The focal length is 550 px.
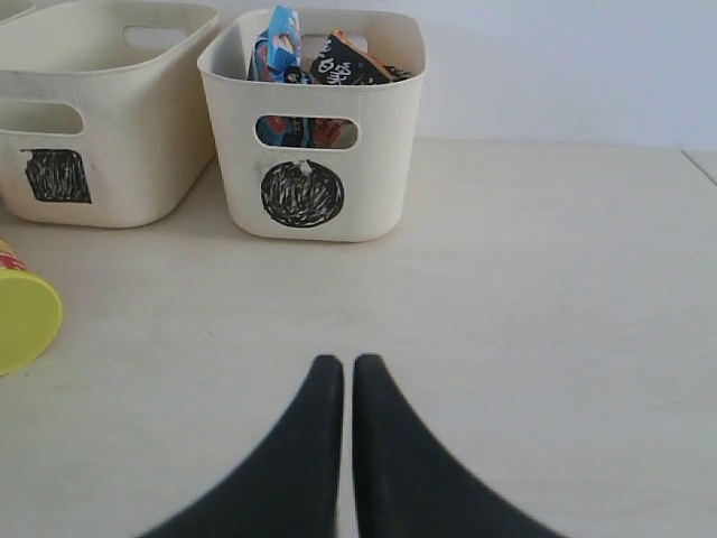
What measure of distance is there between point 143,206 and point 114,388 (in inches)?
7.28

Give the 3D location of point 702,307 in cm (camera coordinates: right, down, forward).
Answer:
(26.0, 4.6, 41.9)

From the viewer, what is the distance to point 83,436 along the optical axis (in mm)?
316

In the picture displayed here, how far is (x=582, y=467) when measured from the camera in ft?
1.004

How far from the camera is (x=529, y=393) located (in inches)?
13.69

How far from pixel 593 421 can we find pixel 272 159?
0.932ft

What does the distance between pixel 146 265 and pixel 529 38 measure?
0.447 m

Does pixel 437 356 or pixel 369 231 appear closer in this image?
pixel 437 356

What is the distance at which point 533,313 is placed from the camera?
410mm

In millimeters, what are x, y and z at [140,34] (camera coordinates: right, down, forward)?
(-242, -236, 622)

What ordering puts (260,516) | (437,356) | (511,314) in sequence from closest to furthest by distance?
(260,516), (437,356), (511,314)

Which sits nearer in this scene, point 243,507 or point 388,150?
point 243,507

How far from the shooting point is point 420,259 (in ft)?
1.519

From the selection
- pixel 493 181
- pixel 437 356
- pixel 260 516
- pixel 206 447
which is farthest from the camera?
pixel 493 181

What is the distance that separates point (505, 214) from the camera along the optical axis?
0.525 metres

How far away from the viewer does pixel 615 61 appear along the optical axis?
0.596m

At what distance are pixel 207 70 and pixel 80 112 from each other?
9.9cm

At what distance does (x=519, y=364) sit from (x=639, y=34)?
1.346 ft

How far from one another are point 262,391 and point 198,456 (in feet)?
0.176

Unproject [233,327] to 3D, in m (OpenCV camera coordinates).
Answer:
(-0.087, 0.058, 0.390)

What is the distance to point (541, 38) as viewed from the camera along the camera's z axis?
1.932ft

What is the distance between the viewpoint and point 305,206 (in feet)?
1.480

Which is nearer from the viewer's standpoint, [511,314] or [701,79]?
[511,314]
